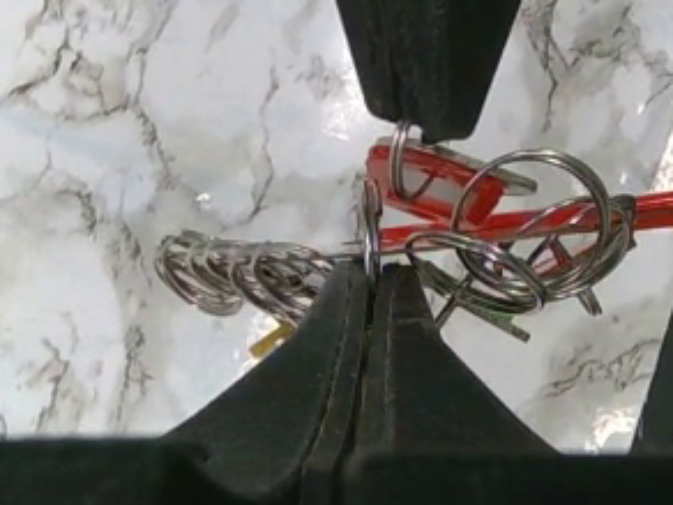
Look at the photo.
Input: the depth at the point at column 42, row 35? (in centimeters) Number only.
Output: 33.1
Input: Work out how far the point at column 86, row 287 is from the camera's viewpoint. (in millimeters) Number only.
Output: 324
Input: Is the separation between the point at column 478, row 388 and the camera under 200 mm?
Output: yes
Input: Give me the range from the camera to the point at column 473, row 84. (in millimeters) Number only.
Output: 112
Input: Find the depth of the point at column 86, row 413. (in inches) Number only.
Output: 12.6
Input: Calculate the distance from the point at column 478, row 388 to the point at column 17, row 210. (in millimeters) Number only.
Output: 267
